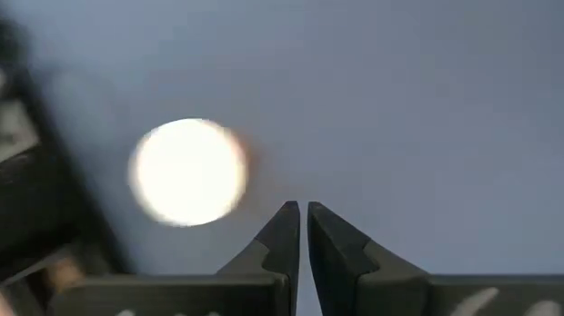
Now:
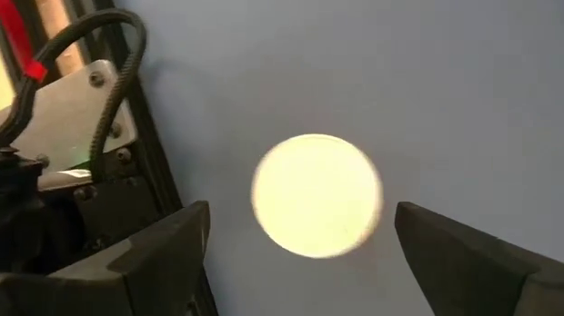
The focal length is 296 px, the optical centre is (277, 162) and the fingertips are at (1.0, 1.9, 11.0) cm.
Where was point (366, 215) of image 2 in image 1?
[230, 192]
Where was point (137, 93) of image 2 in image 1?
[33, 96]
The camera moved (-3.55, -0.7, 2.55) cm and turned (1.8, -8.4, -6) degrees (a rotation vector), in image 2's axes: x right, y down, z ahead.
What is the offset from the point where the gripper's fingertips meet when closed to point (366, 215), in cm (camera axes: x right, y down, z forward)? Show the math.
In image 1: (230, 192)
Lens distortion: small
Corrected for the turn = (230, 192) rotated by (-1.8, 8.4, 6) degrees = (270, 198)
Shift in x = 270 - 366 = -96 px
Pixels from centre = 270 - 277 = -7 px
Depth = (focal length × move right - pixels from centre × move ahead) / shift = (296 × (-3.55) - (-7) × 2.55) / (-96) = (-1050.8 - (-17.85)) / (-96) = -1032.95 / (-96) = 10.8 cm
Right of the camera = (x - centre x) × depth / focal length = (366 - 277) × 10.8 / 296 = 3.2 cm
Down from the camera = (y - centre y) × depth / focal length = (215 - 162) × 10.8 / 296 = 1.9 cm
Offset = (right, down, depth) - fingertips = (3.2, 1.9, 10.8) - (1.0, 1.9, 11.0) = (2.2, 0.0, -0.2) cm
Between the fingers? maybe
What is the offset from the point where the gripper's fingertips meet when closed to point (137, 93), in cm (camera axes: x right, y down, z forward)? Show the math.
In image 1: (33, 96)
Lens distortion: small, but the point shifts too little to triangulate reliably
Depth by eye ≈ 17.9 cm
Right of the camera = (x - centre x) × depth / focal length = (137 - 277) × 17.9 / 296 = -8.5 cm
Down from the camera = (y - centre y) × depth / focal length = (93 - 162) × 17.9 / 296 = -4.2 cm
Offset = (right, down, depth) - fingertips = (-8.5, -4.2, 17.9) - (1.0, 1.9, 11.0) = (-9.5, -6.1, 6.9) cm
Between the fingers? no
